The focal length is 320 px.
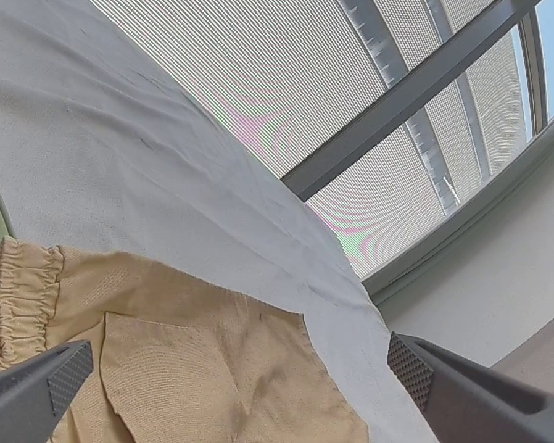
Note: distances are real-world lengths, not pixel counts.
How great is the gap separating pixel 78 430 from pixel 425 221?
2.168m

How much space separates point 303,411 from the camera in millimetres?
364

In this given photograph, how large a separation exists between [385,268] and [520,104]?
138.3 cm

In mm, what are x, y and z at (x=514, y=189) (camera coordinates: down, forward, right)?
(-176, 1913, 1612)

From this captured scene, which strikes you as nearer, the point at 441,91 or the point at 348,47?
the point at 348,47

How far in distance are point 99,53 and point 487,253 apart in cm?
227.9

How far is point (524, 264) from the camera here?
1755 mm

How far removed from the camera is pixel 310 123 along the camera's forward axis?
4.626 ft

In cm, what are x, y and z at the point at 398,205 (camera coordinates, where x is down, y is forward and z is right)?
(-8.6, 183.6, 70.9)

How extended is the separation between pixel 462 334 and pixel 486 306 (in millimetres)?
222

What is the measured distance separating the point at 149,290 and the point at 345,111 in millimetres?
1393

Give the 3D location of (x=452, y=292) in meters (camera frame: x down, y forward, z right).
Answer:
(0.467, 1.948, 1.129)

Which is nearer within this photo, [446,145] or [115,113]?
[115,113]

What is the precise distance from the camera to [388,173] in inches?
65.24

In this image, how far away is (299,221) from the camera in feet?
3.774

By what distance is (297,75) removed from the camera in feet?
4.021

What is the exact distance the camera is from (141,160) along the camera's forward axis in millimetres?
421

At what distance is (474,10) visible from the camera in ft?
4.202

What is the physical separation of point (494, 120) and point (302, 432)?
6.770 ft

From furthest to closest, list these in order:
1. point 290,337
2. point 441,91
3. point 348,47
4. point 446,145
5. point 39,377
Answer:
point 446,145 > point 441,91 > point 348,47 > point 290,337 > point 39,377

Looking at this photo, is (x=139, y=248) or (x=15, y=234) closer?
(x=15, y=234)

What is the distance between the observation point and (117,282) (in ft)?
0.597

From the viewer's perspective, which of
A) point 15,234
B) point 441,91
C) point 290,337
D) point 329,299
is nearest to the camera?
point 15,234
